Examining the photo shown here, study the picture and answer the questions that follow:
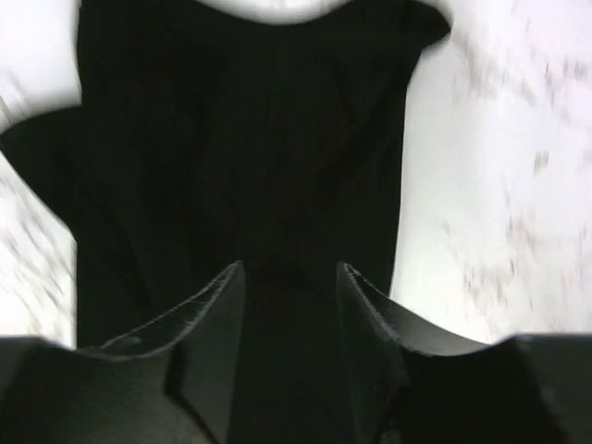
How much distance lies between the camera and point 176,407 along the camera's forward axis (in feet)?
0.217

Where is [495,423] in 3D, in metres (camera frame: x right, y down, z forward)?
(0.023, 0.023, 0.040)

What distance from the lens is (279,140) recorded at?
0.815 feet

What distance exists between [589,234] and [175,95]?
0.316 meters

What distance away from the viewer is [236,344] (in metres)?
0.130

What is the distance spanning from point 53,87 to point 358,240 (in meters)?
0.240

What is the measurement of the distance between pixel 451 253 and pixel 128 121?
246 mm

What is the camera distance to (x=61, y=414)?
40mm

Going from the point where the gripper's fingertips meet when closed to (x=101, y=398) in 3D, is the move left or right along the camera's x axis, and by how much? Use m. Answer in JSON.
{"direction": "left", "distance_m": 0.024}

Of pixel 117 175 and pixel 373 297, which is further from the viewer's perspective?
pixel 117 175

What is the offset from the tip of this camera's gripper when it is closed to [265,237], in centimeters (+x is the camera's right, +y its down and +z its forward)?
(-1.8, -1.1, 10.4)

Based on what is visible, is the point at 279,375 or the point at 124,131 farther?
the point at 279,375

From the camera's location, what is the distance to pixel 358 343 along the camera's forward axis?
10.5cm

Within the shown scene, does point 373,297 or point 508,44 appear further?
point 508,44

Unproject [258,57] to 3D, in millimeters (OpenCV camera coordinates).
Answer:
(-24, -111, 241)

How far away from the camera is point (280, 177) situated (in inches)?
9.87

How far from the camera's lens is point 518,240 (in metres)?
0.267

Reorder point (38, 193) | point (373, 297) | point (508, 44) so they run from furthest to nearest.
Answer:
point (508, 44) > point (38, 193) > point (373, 297)

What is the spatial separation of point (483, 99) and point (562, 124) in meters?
0.062

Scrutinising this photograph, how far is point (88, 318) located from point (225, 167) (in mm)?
146

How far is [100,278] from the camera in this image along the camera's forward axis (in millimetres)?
248

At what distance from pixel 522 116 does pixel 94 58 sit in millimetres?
300

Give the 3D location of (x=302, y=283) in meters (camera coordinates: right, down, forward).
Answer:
(0.006, 0.043, 0.257)

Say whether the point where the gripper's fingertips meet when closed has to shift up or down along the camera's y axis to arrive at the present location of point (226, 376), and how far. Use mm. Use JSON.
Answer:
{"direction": "down", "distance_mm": 27}

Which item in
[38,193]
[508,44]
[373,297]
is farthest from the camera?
[508,44]

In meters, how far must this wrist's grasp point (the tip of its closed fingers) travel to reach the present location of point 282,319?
0.119

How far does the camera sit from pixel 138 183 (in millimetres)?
241
